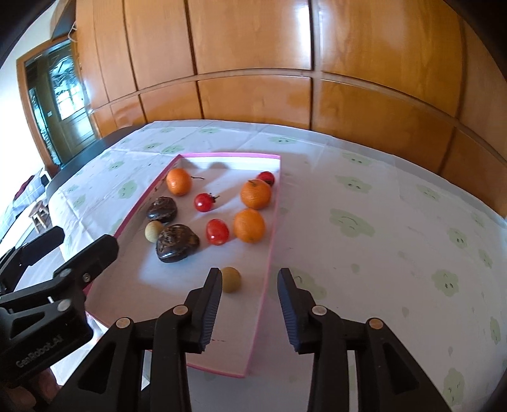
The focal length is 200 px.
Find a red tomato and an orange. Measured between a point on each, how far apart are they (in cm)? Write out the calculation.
Red tomato: pixel (217, 230), depth ≈ 20.7 cm
Orange: pixel (249, 226), depth ≈ 20.2 cm
Difference in the image plane ≈ 3.4 cm
Depth difference = 20.7 - 20.2 = 0.5 cm
Distance = sqrt(difference in the image plane^2 + depth difference^2) = sqrt(3.4^2 + 0.5^2) = 3.4 cm
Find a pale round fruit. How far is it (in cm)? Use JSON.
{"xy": [154, 228], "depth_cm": 21.4}
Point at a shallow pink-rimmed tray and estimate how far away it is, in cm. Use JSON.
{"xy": [139, 286], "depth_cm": 18.4}
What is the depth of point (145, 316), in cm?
16.0
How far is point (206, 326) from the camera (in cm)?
7.7
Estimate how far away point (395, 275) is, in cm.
17.7
